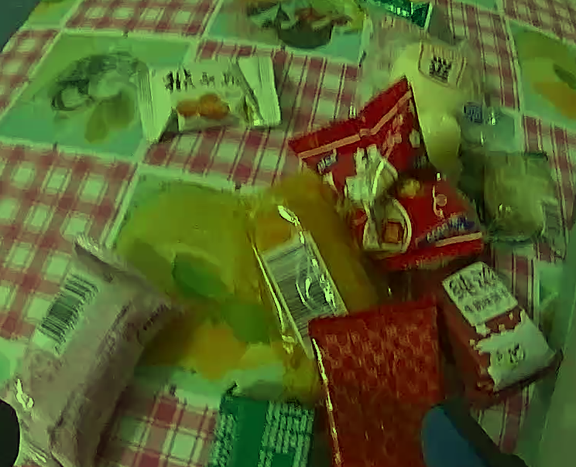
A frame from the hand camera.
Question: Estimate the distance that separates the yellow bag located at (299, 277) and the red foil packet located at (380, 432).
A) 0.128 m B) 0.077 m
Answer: B)

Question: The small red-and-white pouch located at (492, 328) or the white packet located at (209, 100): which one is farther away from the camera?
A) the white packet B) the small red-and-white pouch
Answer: A)

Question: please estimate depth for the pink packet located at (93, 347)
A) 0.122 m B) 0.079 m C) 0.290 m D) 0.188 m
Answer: D)

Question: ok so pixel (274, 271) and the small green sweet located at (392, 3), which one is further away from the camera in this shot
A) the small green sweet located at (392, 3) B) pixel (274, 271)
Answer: A)

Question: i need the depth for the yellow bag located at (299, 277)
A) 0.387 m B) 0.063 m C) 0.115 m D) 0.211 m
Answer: D)

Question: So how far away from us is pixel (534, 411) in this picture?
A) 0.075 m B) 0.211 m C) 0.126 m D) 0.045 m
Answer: B)

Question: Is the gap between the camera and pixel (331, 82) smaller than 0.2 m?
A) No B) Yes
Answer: A)

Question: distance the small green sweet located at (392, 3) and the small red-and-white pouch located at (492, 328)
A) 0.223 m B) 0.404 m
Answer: A)

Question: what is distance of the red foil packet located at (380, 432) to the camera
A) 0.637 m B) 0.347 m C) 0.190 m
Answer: C)

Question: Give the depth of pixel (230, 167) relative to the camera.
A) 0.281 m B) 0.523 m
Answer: A)

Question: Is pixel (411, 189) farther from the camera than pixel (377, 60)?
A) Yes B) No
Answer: B)

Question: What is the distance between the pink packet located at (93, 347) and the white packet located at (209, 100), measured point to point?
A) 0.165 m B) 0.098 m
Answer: A)

